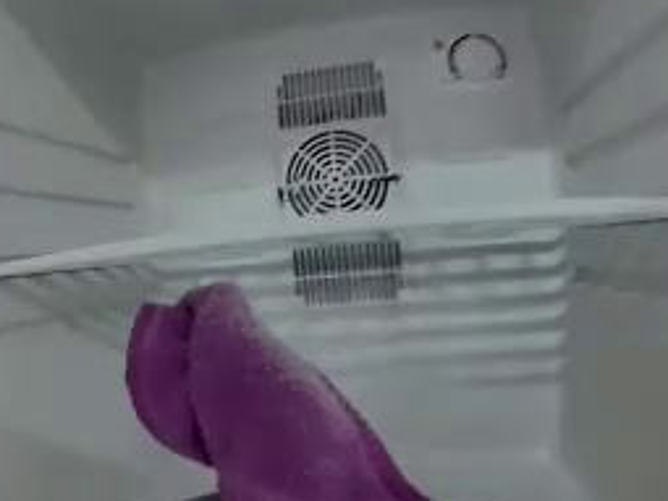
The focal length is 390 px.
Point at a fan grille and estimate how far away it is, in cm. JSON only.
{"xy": [336, 174], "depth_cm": 29.9}
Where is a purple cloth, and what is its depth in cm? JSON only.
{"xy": [307, 476], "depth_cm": 8.2}
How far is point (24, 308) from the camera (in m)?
0.203
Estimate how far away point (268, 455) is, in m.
0.087
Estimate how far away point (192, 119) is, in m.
0.318
